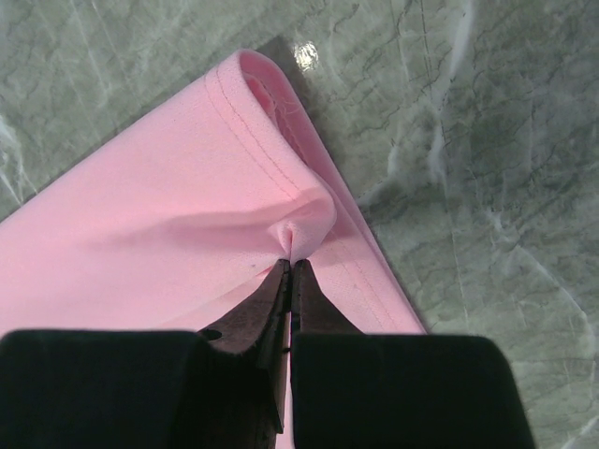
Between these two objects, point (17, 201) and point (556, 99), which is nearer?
point (556, 99)

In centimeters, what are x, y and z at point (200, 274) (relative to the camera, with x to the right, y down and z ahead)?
(-5.3, 2.6, 18.5)

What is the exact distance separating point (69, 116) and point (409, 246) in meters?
0.170

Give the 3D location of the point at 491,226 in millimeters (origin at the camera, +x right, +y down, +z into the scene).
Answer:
(71, 2, 141)

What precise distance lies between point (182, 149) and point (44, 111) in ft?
0.287

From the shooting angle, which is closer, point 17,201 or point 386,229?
point 386,229

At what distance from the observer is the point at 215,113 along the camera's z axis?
0.444 ft

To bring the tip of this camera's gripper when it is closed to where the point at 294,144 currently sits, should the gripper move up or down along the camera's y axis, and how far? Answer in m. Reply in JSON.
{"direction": "up", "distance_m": 0.049}

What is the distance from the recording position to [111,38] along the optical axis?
0.149 meters

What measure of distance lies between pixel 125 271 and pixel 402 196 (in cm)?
15.3

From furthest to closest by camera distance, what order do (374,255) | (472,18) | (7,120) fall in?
(7,120) > (374,255) > (472,18)

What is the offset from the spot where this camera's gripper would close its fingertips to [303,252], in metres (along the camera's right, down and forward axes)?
(0.004, -0.007, -0.002)

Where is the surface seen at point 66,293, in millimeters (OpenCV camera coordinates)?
(-155, 46, 235)

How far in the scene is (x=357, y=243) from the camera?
15.8cm

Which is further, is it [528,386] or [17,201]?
[17,201]

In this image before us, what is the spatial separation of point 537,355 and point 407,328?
0.058 m

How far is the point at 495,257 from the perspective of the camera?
0.482ft

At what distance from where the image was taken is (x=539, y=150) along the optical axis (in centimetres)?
12.3

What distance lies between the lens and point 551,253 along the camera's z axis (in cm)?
13.9

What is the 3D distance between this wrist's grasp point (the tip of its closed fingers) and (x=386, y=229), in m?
0.042

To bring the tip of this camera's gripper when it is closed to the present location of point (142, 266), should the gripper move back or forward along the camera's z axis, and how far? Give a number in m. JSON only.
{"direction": "forward", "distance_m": 0.045}

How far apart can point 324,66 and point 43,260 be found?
0.205 meters

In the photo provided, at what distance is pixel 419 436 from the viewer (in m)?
0.029

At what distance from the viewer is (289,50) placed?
0.131 m

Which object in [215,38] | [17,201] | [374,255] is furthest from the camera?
[17,201]

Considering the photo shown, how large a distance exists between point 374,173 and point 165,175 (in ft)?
0.291

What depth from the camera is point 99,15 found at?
0.145 m
